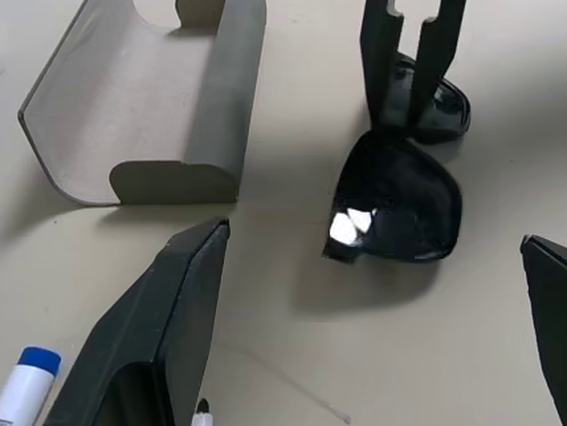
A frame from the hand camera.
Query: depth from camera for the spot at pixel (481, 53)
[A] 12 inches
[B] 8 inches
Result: [A]
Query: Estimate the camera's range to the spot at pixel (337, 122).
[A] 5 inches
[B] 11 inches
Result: [B]
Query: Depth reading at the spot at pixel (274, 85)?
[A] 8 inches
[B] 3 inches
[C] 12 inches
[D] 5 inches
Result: [C]
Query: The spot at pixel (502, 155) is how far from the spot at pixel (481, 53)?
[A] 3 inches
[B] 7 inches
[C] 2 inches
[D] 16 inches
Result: [A]
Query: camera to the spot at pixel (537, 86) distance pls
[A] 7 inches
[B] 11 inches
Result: [B]
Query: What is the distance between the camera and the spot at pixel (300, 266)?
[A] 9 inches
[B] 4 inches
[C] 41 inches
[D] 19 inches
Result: [A]
